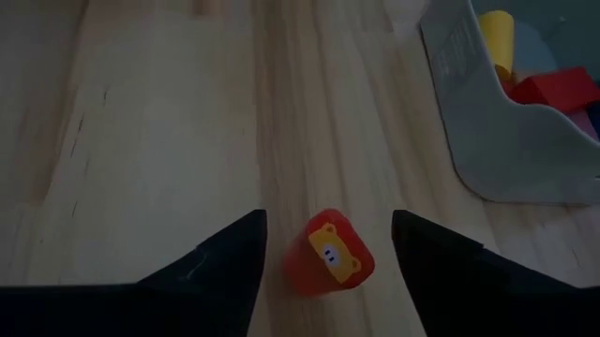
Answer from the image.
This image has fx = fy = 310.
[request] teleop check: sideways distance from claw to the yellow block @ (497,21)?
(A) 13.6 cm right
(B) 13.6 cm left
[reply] (A)
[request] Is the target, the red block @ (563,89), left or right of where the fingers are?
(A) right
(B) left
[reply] (A)
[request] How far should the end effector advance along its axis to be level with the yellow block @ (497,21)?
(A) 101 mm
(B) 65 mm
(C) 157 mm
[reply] (C)
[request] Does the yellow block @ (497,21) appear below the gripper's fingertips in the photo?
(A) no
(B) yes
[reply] (A)
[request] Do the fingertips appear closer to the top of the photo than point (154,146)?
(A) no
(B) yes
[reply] (A)
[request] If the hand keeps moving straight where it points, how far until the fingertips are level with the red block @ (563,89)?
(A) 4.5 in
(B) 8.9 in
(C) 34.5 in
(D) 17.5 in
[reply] (A)
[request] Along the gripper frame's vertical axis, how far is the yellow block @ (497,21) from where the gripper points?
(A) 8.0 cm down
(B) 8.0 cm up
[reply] (B)
